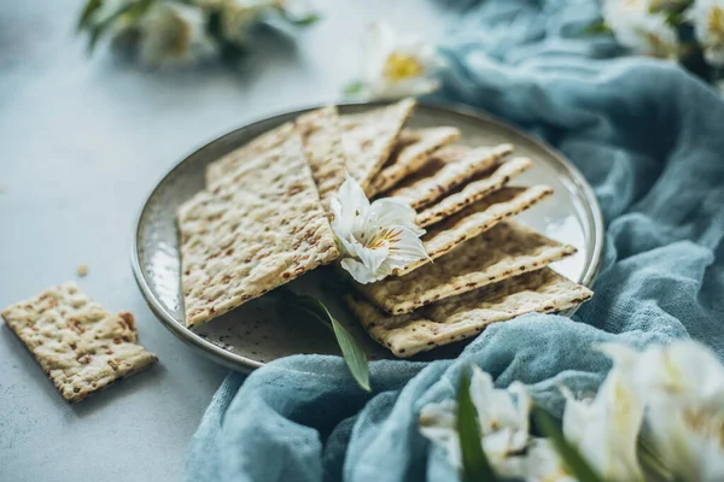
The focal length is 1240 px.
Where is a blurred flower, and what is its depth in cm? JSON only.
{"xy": [490, 418], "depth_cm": 52.3}
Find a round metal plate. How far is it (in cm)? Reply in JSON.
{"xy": [302, 335], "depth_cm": 61.6}
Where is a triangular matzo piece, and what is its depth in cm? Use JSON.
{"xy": [468, 311], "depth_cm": 59.9}
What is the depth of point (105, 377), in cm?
61.1
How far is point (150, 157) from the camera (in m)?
0.78
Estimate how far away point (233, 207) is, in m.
0.66
